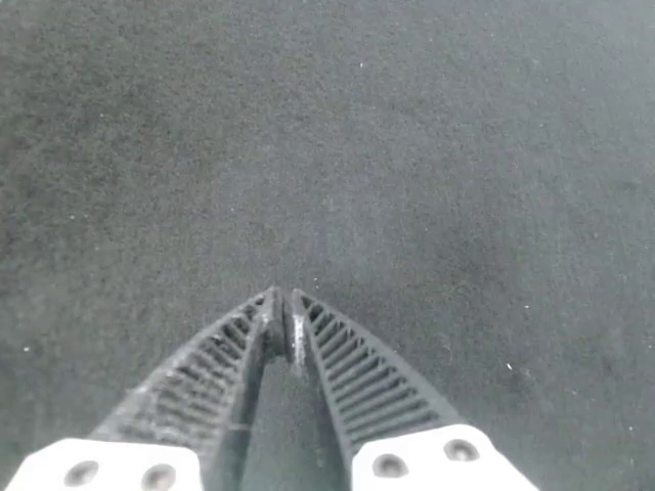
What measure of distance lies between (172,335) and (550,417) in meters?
0.13

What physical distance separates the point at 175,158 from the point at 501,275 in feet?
0.41

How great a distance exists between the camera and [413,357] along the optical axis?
154 mm

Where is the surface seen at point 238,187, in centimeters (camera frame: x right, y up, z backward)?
(-2.9, 1.8, -16.4)

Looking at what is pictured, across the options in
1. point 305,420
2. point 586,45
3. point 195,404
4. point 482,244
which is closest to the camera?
point 195,404

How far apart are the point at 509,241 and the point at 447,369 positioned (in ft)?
0.18

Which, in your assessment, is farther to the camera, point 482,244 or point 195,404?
point 482,244

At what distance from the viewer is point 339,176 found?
0.17 m

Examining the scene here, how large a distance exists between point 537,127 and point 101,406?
193mm

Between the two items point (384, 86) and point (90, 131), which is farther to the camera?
point (384, 86)

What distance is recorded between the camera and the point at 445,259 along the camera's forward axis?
169 millimetres

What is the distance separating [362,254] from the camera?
0.16m

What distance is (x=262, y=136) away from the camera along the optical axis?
0.566 ft

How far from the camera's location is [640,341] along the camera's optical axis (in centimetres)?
17.2

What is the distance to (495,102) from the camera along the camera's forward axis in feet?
0.65

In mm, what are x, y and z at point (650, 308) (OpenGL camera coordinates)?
(126, -27, -178)

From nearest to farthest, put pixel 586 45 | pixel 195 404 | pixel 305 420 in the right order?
pixel 195 404
pixel 305 420
pixel 586 45

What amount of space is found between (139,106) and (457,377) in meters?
0.14

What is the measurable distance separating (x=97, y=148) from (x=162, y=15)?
0.06 meters

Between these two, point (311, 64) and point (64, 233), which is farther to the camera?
point (311, 64)

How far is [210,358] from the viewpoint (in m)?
0.10

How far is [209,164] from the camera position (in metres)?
0.17

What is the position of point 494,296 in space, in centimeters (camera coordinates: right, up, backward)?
(6.3, -2.1, -16.8)
